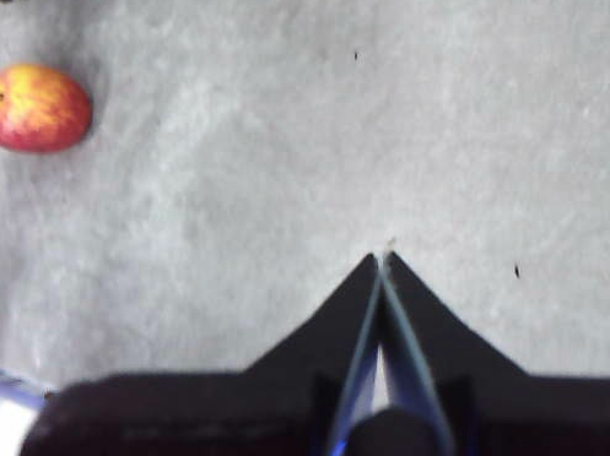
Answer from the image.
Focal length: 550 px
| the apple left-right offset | left 0.26m |
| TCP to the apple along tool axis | 0.29m |
